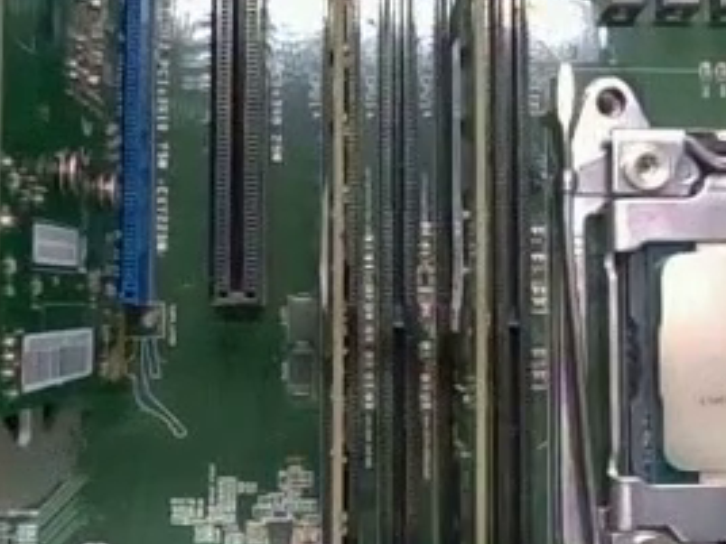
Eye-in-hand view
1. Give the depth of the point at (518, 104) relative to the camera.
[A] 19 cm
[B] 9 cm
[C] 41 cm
[A] 19 cm
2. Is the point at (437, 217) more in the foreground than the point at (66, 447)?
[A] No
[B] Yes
[A] No
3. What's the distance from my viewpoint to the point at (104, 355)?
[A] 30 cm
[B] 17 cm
[B] 17 cm
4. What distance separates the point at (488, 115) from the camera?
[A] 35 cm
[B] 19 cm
[B] 19 cm
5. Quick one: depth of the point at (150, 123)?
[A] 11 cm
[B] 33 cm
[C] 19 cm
[C] 19 cm
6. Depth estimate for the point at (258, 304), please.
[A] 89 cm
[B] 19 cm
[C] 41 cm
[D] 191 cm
[B] 19 cm
